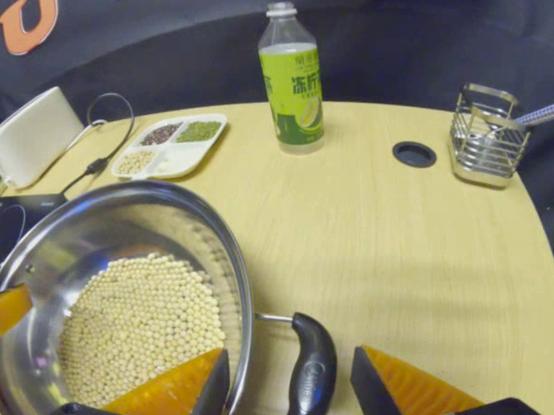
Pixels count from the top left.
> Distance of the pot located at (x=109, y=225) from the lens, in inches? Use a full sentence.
The range from the camera to the pot located at (x=109, y=225) is 9.9 inches.
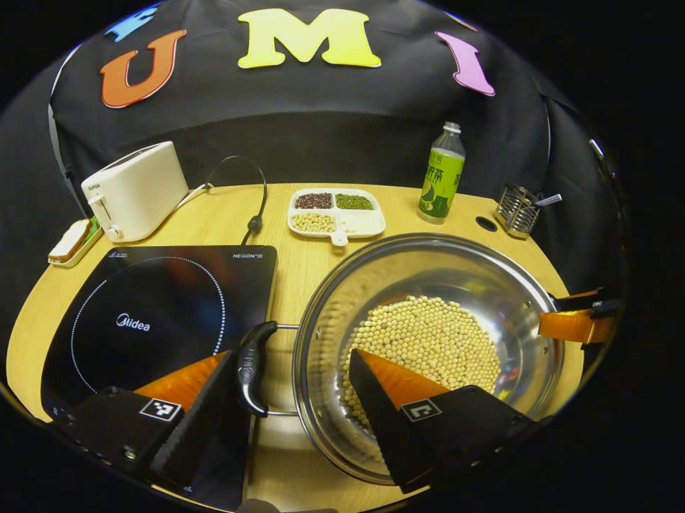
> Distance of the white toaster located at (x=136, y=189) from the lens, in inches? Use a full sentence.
The range from the camera to the white toaster located at (x=136, y=189) is 9.4 inches.
